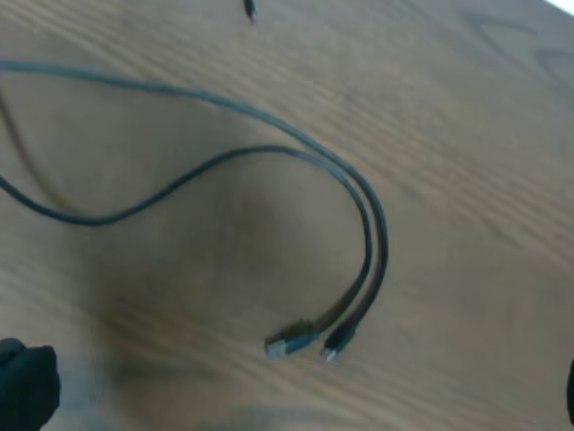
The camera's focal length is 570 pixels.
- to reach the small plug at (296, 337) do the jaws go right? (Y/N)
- N
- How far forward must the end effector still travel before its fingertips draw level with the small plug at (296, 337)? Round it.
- 22 cm
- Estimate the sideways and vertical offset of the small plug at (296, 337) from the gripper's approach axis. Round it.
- 1 cm left and 19 cm down
